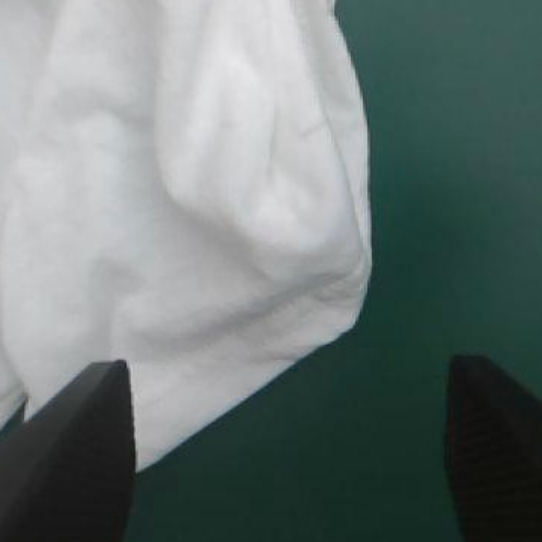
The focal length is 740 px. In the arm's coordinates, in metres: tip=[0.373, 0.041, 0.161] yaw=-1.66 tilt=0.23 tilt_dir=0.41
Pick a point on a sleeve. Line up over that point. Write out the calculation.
Sleeve: at (200, 191)
Spot straight below the gripper: (307, 299)
Offset right in the picture ≈ -0.025 m
Offset up in the picture ≈ 0.028 m
Picture right, in the arm's axes = (cos(yaw), sin(yaw)) = (cos(-1.66), sin(-1.66)) = (-0.089, -0.996)
Picture up, in the arm's axes = (-sin(yaw), cos(yaw)) = (0.996, -0.089)
Move = offset right · picture right + offset up · picture up = -0.025 · (-0.089, -0.996) + 0.028 · (0.996, -0.089) = (0.030, 0.022) m
New position = tip + move = (0.373, 0.041) + (0.030, 0.022) = (0.403, 0.063) m
Length of the move = √(0.030² + 0.022²) = 0.037 m
Lined up before moving (within 0.02 m)? 0.037 ≥ 0.02, so no
